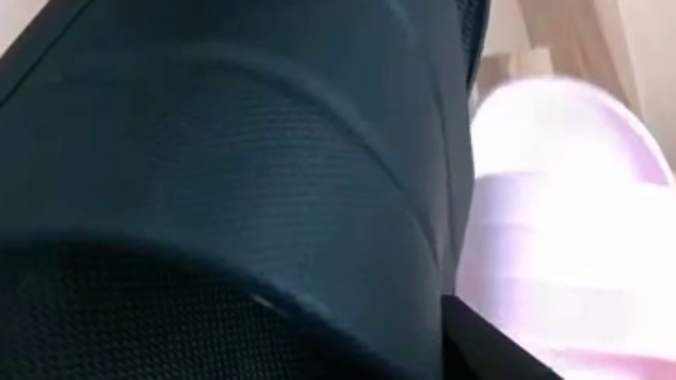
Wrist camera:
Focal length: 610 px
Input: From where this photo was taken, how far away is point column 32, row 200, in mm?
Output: I'd estimate 66 mm.
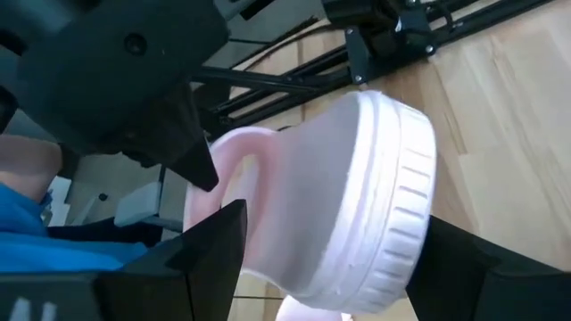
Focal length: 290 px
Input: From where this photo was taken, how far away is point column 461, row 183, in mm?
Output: I'd estimate 347 mm.
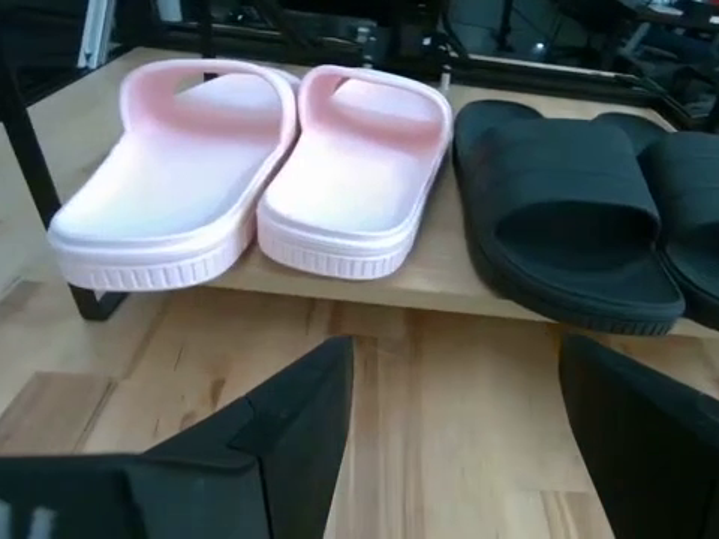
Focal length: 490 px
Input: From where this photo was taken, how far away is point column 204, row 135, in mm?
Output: I'd estimate 308 mm.
